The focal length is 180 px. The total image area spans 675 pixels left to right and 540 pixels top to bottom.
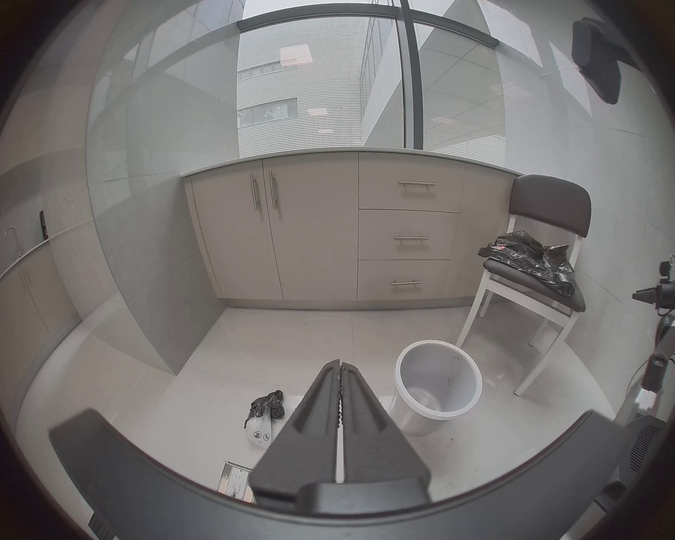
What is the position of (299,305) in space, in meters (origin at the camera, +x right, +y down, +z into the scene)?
(-0.218, 0.195, 0.991)

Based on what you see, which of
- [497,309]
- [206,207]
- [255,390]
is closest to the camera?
[255,390]

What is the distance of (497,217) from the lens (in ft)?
2.201

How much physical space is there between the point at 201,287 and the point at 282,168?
0.695m

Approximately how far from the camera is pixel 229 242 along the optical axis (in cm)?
75.8

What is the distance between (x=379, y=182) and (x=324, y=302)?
2.109 ft

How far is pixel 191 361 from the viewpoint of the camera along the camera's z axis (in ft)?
2.113

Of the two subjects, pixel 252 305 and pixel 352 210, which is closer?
pixel 352 210

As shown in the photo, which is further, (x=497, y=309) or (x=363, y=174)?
(x=497, y=309)

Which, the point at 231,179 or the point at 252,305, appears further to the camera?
the point at 252,305

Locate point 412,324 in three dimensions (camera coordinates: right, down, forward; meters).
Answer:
(0.389, 0.280, 0.882)

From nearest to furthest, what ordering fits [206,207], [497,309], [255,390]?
[255,390] < [206,207] < [497,309]

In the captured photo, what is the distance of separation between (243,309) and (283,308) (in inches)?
10.13

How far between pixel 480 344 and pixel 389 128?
134.7 centimetres

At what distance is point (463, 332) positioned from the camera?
0.645m

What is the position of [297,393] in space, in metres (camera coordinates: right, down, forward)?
(-0.148, 0.452, 0.581)

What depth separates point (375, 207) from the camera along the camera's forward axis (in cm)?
69.0

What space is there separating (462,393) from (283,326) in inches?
32.14

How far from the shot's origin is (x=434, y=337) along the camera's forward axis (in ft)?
2.600

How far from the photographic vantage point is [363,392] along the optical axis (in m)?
0.065

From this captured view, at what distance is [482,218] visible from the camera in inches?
26.87

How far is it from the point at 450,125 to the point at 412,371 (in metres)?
1.436

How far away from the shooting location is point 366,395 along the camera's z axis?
0.209 ft
